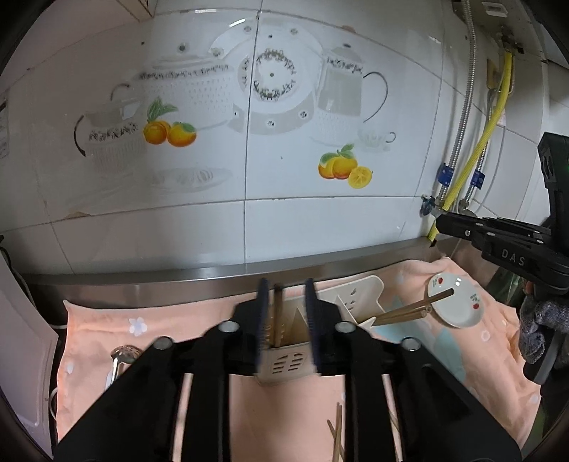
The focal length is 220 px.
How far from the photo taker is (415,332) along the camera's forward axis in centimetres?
36.9

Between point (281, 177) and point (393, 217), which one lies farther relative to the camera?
point (393, 217)

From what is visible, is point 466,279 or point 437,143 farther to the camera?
point 466,279

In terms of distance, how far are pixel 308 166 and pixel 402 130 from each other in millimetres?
177

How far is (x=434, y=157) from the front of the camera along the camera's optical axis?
0.347m

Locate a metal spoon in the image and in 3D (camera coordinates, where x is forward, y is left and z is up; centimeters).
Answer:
(119, 359), at (22.4, 26.5, -20.6)

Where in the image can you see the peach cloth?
(100, 334)

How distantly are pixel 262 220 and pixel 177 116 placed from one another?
0.184 m

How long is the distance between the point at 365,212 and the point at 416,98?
0.740 ft

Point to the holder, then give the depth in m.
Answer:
(285, 359), 0.224 m

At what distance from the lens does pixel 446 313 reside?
0.394 m

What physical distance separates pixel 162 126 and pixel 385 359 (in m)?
0.277

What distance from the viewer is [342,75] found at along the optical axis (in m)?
0.225

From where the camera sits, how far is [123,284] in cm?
26.4

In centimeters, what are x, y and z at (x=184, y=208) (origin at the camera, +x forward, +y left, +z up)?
(26.4, 13.4, 2.8)

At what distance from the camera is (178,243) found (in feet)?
0.949

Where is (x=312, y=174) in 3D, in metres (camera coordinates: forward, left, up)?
(0.297, -0.036, 0.077)

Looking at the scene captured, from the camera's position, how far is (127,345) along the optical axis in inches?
10.10

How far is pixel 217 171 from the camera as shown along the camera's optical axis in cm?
25.3

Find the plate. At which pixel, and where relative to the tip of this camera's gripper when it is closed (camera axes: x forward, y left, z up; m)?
(459, 302), offset (0.285, -0.449, -0.155)

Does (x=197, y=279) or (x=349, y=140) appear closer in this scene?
(x=349, y=140)
